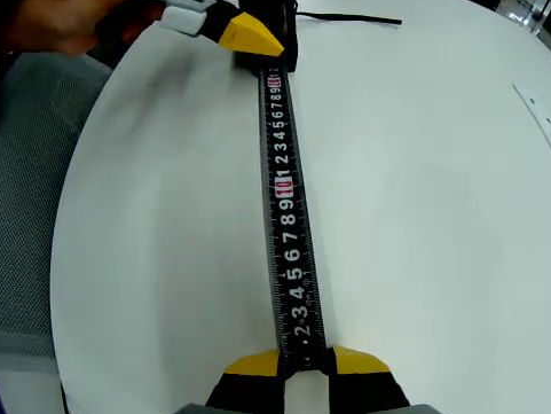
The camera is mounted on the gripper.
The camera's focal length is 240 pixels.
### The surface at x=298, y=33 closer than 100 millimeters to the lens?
No.

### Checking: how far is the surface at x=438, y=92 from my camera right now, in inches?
6.7 inches.

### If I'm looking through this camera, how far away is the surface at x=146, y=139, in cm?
19.9 centimeters.

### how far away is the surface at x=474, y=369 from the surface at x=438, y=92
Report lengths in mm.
234 millimeters.

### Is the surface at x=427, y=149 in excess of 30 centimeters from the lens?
No.

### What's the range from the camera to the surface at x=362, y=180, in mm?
148 millimeters.

